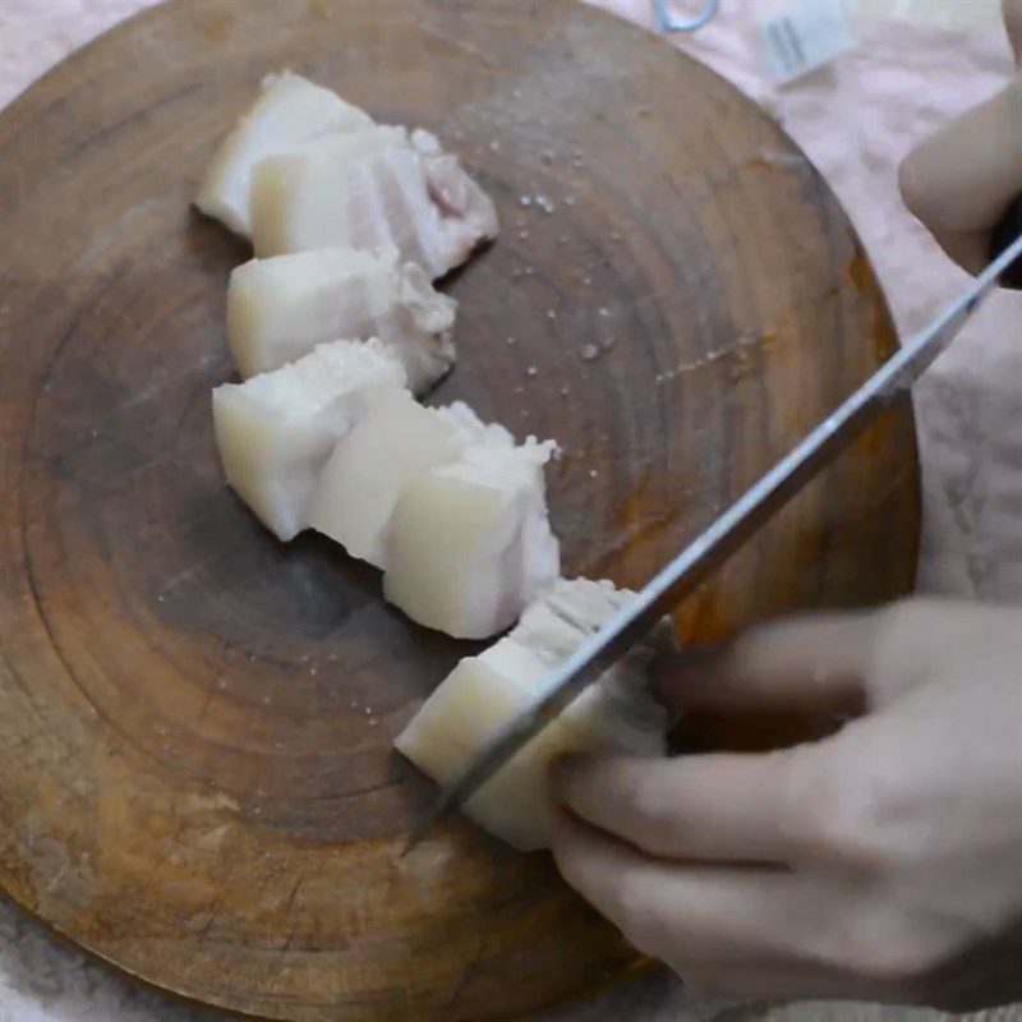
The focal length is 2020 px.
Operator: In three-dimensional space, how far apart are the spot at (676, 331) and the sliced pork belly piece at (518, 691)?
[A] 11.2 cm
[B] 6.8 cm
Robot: A
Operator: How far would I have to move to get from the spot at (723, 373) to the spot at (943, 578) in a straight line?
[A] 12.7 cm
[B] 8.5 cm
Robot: B
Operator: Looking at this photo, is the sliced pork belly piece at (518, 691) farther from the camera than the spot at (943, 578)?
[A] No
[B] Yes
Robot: A
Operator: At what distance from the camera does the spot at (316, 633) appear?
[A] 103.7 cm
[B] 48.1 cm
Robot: B
